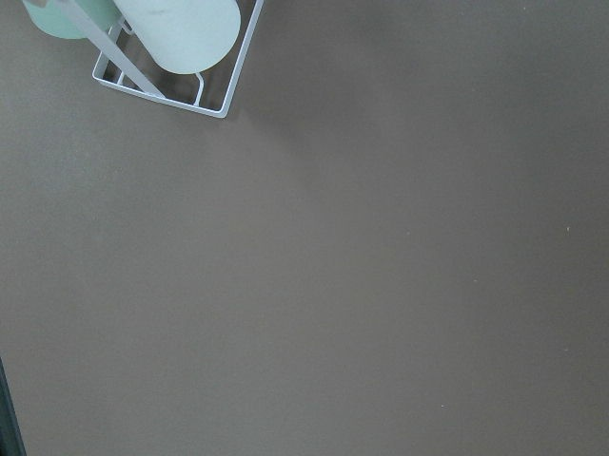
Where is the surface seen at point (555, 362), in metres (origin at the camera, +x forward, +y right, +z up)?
(0.367, 0.208, -0.110)

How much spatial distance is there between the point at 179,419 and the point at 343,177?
25.9cm

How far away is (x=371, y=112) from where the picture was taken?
1.320 ft

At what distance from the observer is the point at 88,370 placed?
399mm

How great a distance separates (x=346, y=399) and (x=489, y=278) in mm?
160

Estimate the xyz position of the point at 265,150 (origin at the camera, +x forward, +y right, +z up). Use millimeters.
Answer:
(407, -37, 74)

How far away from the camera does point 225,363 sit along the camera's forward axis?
1.278 feet

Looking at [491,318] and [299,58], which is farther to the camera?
[299,58]

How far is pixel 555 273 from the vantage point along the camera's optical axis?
374mm

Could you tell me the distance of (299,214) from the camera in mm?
398

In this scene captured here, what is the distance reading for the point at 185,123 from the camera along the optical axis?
41.7 centimetres

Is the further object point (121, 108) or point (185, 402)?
point (121, 108)

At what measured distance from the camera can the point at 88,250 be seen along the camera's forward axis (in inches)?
16.19

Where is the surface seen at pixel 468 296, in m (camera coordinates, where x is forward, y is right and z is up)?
(0.378, 0.140, -0.057)

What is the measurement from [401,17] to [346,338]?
0.297 meters

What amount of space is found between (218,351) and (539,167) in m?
0.323

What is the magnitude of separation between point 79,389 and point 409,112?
38.9cm

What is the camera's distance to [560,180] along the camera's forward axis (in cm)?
38.2

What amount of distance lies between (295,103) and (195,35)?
0.417ft

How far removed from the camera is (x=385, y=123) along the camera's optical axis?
40.0cm
